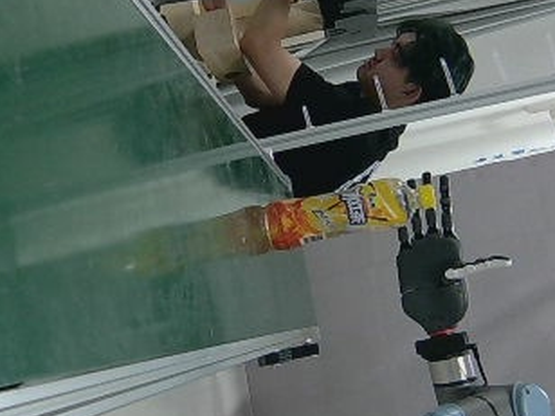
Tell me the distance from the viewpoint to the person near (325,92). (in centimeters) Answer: Around 200.4cm.
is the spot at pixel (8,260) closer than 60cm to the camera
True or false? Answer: true
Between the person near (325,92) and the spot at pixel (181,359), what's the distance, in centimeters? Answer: roughly 153.5cm
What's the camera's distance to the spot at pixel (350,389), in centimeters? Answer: About 176.9cm.
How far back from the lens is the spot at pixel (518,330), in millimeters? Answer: That's 1731mm.
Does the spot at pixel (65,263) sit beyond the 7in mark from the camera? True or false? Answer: true
